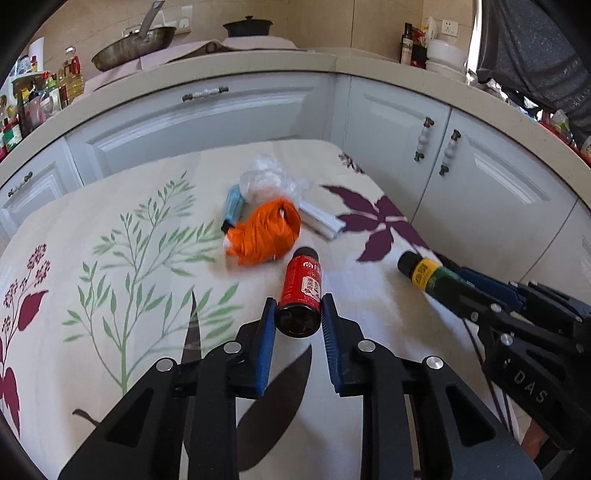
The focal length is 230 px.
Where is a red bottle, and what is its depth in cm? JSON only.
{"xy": [298, 312], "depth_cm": 10.7}
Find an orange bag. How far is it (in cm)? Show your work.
Pixel: (267, 235)
Edge pixels: (237, 257), (297, 211)
Apparent span = √((297 − 237)² + (257 − 211)²) = 76 px
Physical span ≈ 5.4 cm
Distance from the camera = focal length × physical span ÷ apparent span = 230 × 5.4 ÷ 76 = 16.3 cm
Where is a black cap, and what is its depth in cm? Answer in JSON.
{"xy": [409, 259], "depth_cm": 15.4}
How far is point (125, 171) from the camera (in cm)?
29.6
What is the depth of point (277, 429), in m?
0.094
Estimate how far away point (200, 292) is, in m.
0.152
